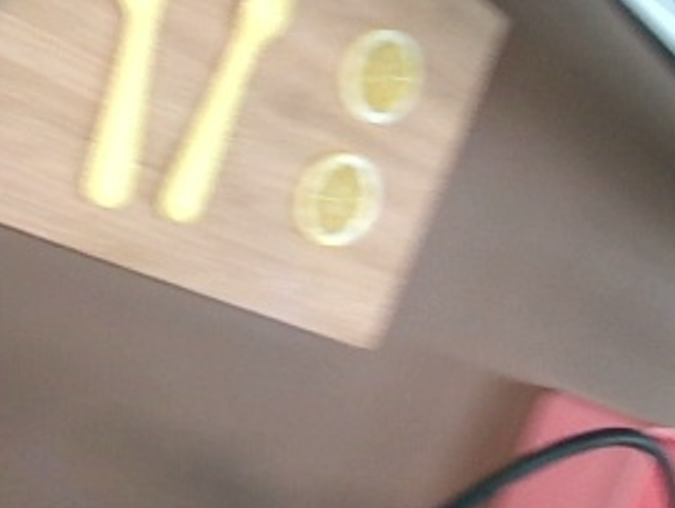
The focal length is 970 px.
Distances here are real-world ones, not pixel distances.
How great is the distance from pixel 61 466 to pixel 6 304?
0.348 ft

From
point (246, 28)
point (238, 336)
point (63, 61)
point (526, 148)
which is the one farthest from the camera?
point (526, 148)

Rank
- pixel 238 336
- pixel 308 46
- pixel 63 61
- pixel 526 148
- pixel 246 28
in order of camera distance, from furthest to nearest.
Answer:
pixel 526 148
pixel 238 336
pixel 308 46
pixel 246 28
pixel 63 61

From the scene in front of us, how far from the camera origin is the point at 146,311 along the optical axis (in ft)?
1.759

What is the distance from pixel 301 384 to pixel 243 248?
12.2 cm

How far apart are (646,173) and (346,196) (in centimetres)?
36.1

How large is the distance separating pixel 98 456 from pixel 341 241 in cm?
19.7

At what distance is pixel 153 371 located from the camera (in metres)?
0.551

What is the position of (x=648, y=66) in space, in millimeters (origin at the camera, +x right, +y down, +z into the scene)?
(249, -153, 813)

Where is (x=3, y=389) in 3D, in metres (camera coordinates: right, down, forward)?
(-0.173, 0.070, 0.488)

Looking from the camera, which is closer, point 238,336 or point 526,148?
point 238,336

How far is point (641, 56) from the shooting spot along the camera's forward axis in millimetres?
803

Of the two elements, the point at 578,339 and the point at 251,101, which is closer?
the point at 251,101

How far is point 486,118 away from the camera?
0.692m

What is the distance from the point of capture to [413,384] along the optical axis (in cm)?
72.1

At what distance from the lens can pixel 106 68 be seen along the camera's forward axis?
467mm

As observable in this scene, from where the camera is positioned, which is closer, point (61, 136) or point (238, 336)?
point (61, 136)

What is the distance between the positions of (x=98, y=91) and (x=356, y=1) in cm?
17.7

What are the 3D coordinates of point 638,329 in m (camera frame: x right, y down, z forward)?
(0.270, 0.067, 0.925)

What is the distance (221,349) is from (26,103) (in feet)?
0.667

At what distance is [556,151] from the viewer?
2.491 feet

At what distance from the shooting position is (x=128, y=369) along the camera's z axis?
0.540 metres

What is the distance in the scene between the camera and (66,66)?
452mm
